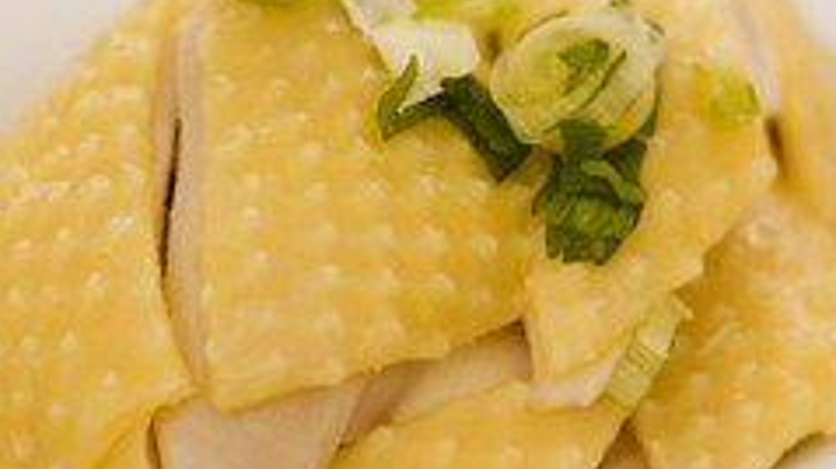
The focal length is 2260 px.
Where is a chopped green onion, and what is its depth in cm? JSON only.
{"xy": [582, 75], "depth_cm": 22.1}
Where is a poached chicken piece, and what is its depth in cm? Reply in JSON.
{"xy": [320, 351], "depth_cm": 21.3}
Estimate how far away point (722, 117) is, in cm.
22.8
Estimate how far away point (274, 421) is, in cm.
21.5
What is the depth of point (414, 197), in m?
0.219
